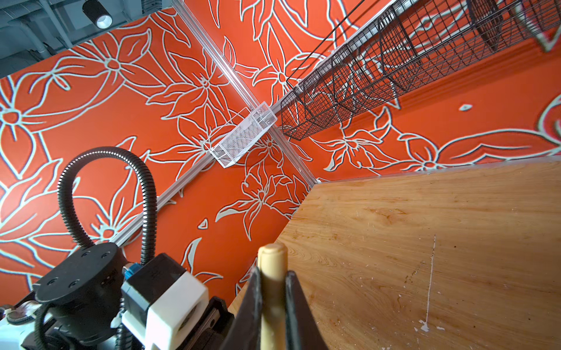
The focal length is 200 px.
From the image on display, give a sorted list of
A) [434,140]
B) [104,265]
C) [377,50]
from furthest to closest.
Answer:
[434,140] > [377,50] > [104,265]

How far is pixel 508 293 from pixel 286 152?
77.0cm

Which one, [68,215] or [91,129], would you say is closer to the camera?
[68,215]

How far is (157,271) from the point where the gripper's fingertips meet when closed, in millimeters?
89

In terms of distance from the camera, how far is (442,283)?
345mm

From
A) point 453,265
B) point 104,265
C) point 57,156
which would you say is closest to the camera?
point 104,265

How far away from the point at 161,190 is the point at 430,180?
0.834 m

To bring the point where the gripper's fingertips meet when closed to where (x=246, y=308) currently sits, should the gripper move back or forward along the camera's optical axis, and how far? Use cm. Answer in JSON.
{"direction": "back", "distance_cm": 2.4}

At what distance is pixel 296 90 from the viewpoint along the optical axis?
0.656 metres

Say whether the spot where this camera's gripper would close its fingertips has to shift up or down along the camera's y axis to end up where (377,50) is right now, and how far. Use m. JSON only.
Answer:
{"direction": "up", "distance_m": 0.313}

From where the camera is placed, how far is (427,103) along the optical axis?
0.477 meters

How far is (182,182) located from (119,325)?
0.613 meters

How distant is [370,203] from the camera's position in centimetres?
61.2

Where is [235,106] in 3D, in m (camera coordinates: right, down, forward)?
(-0.170, -0.260, 0.870)

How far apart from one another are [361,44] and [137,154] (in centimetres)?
74.0

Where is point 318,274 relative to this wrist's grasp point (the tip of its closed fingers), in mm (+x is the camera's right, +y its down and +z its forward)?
(124, 223, 450)

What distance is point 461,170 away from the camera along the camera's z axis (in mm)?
488

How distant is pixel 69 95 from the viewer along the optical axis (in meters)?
0.606

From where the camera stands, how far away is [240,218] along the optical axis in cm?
81.5

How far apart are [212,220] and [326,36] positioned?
679mm

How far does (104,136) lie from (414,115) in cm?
92.3

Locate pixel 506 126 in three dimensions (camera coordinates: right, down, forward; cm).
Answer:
(48.5, -8.3, 41.0)

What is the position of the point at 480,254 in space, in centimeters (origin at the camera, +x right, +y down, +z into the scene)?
(35.6, 13.7, 33.9)

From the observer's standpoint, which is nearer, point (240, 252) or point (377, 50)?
point (377, 50)

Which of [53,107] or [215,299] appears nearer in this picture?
[215,299]

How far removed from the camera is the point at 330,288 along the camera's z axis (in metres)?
0.486

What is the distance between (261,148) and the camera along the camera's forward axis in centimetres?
90.2
